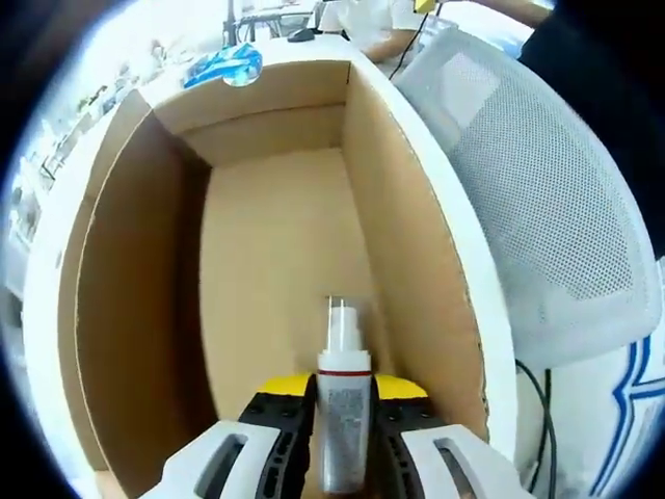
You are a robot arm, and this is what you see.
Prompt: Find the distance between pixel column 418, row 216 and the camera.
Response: 7.7 centimetres

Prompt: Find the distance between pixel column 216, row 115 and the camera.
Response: 11.7 centimetres

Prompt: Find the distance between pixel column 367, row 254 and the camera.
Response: 15.5 centimetres

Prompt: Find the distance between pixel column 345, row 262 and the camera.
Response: 15.2 centimetres

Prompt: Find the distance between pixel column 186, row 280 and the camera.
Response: 13.5 centimetres

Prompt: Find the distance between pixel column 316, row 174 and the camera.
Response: 17.2 centimetres

